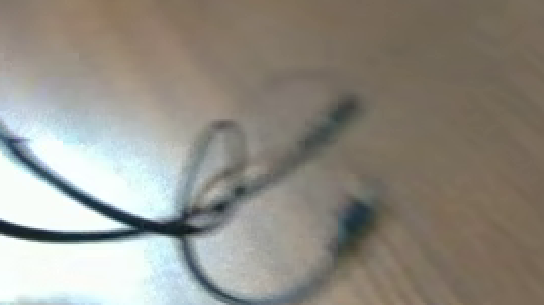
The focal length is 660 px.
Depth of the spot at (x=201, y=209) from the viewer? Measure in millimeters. around 535 millimeters
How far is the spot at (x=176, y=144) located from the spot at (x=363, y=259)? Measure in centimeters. around 20.1 centimeters
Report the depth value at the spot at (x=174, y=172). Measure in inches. around 22.1 inches
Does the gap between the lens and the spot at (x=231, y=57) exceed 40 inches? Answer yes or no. no
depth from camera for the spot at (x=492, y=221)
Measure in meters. around 0.420 meters
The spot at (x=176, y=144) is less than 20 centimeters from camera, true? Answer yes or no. no
